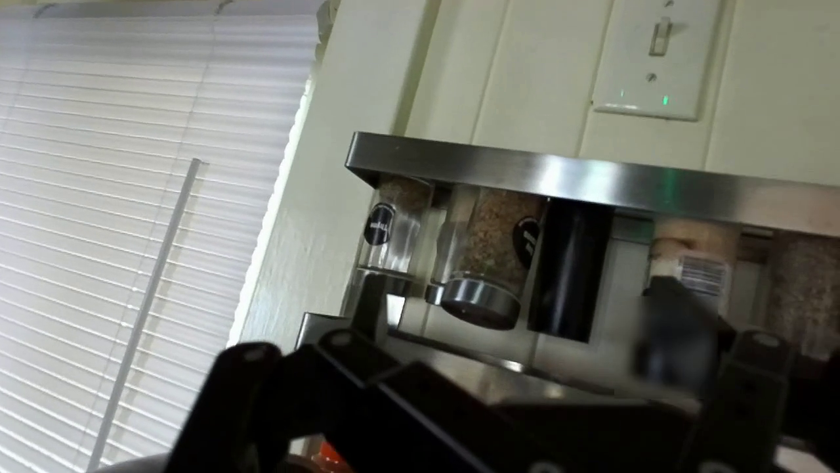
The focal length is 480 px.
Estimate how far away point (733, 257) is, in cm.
25.2
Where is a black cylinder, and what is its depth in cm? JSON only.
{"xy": [571, 269], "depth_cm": 28.8}
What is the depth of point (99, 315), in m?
0.60
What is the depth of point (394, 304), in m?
0.38
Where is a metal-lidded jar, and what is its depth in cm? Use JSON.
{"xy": [498, 243], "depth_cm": 27.6}
